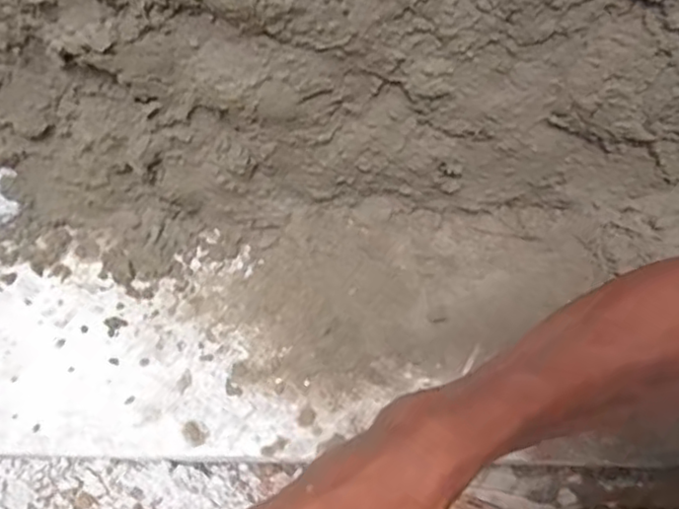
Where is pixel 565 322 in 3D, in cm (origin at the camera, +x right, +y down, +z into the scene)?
(11.5, 3.4, 33.5)

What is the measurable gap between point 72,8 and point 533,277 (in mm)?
541

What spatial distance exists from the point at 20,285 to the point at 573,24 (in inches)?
27.62

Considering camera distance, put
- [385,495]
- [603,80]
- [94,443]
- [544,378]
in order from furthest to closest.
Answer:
[94,443], [603,80], [544,378], [385,495]

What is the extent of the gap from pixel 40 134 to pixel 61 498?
0.399 metres

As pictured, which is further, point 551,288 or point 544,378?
point 551,288

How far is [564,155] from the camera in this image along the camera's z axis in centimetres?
73.0

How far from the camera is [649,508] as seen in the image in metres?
0.646

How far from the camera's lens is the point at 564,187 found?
0.769 m

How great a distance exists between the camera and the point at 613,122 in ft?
2.217

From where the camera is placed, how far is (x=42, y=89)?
0.737m

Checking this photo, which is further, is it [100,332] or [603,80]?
[100,332]

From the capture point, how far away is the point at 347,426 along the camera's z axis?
2.335ft

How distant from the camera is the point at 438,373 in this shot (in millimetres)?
723

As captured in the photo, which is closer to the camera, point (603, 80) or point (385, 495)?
point (385, 495)

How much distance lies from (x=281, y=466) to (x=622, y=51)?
0.547m

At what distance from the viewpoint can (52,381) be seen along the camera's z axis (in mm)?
793

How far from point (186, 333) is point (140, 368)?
0.200 feet

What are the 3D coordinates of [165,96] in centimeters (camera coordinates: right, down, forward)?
(-17.5, -16.1, 71.3)

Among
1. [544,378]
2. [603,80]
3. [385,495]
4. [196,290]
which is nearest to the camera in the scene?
[385,495]

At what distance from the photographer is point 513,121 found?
69.9 centimetres

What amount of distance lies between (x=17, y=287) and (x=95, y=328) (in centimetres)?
12.7

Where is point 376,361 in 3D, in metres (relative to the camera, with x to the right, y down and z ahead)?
(0.042, 0.117, 0.739)
